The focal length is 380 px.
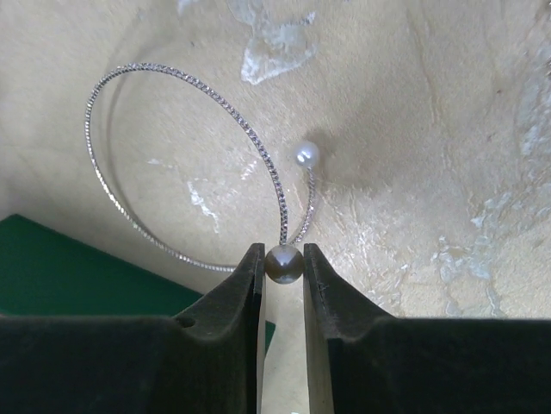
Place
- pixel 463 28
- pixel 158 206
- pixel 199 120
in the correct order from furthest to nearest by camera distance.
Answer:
pixel 158 206, pixel 199 120, pixel 463 28

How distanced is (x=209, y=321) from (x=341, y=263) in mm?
121

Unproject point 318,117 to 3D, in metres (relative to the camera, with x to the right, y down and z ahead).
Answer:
(0.018, -0.037, 0.156)

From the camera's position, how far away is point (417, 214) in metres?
0.164

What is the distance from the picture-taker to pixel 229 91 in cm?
16.1

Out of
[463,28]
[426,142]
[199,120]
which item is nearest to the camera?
[463,28]

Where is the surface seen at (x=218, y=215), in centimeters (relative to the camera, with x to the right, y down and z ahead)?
(-2.9, 0.4, 19.1)

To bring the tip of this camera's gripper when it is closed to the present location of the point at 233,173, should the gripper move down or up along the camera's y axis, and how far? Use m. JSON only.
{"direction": "up", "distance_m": 0.033}

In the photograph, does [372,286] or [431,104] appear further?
[372,286]

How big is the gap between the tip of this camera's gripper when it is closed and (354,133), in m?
0.057

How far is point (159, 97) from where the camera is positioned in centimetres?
17.1

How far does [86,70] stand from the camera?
17.4 centimetres

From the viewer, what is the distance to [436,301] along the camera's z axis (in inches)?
7.15

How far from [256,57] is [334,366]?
0.436 ft

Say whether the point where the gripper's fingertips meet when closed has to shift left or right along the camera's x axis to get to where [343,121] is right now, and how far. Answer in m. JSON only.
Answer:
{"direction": "right", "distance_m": 0.024}

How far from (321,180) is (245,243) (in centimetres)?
5.4

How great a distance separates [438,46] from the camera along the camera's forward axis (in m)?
0.134

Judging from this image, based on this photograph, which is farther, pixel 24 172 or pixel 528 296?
pixel 24 172

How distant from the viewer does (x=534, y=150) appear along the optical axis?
0.460 ft

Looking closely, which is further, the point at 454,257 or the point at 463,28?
the point at 454,257

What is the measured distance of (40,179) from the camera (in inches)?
8.30

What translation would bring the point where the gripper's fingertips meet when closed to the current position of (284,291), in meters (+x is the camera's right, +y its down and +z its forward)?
(0.001, 0.028, 0.054)

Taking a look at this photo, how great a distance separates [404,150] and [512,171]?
0.143 feet

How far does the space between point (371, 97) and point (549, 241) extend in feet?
0.324

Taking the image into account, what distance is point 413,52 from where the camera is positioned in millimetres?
137

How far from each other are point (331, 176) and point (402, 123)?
37mm

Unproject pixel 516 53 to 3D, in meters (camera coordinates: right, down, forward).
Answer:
(0.085, -0.054, 0.128)
